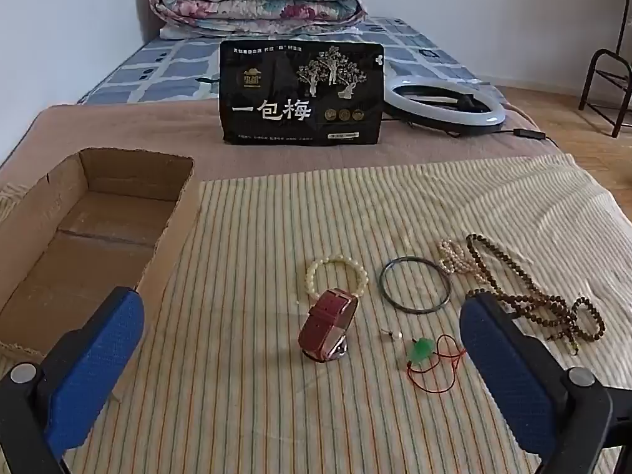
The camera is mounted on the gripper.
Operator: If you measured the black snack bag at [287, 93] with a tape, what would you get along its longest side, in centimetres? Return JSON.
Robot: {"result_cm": 23.5}
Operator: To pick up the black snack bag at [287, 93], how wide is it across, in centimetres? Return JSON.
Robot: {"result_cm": 15.0}
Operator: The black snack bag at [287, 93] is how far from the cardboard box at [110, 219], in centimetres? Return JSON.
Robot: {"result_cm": 29.6}
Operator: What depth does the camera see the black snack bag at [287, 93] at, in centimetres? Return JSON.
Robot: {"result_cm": 53.9}
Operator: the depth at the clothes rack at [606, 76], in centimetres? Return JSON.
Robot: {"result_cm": 145.8}
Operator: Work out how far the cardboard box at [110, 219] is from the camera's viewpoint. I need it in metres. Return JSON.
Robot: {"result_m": 0.399}
